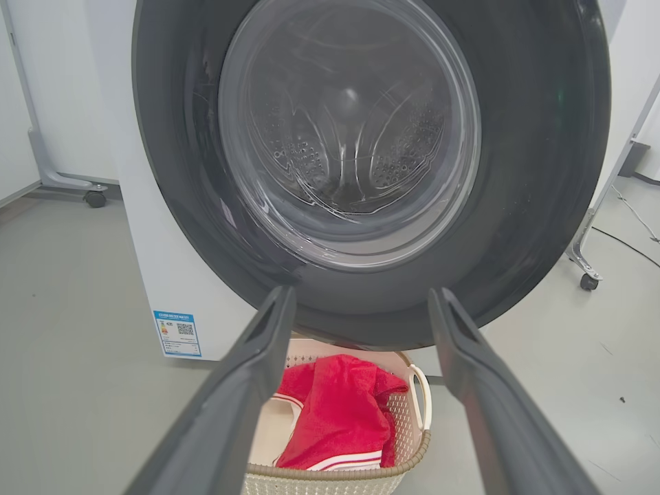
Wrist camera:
<question>I need to know which of the spot at x=394, y=383 and the spot at x=506, y=264 is farther from the camera. Return JSON.</question>
<answer>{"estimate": "spot at x=394, y=383"}</answer>
<question>hey which is further back, the spot at x=653, y=145 or the spot at x=433, y=410
Return JSON.</question>
<answer>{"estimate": "spot at x=653, y=145"}</answer>
<question>From this vantage point, how far off is the spot at x=304, y=475? Use cm. Return JSON.</question>
<answer>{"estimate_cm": 36.6}</answer>
<question>What is the distance between the spot at x=282, y=141 and the spot at x=397, y=214, measured point to point? Use cm. Return JSON.</question>
<answer>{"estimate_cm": 19.0}</answer>
<question>what is distance of the spot at x=397, y=214 to the camera
Use cm. Return JSON.</question>
<answer>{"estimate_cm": 49.5}</answer>
<question>What's the depth to the spot at x=282, y=141? Use cm. Return JSON.</question>
<answer>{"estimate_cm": 47.4}</answer>
<question>what's the real distance the spot at x=653, y=145 to the spot at x=433, y=410
Use cm. Return JSON.</question>
<answer>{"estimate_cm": 324.7}</answer>
